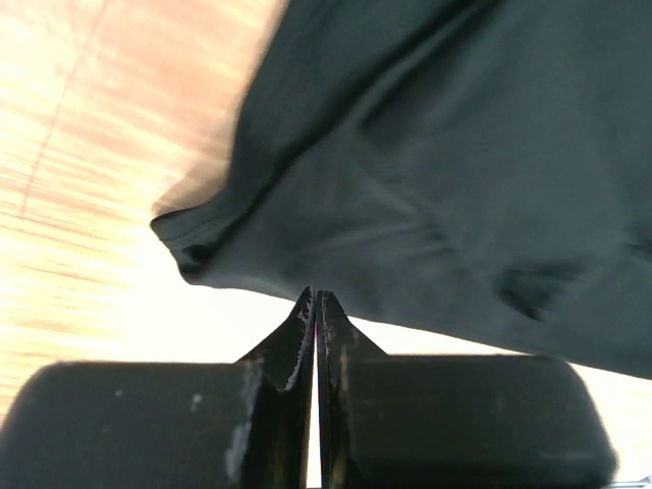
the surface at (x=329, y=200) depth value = 0.162 metres
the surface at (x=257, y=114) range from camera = 0.134 metres
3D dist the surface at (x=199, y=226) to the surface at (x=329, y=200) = 0.053 metres
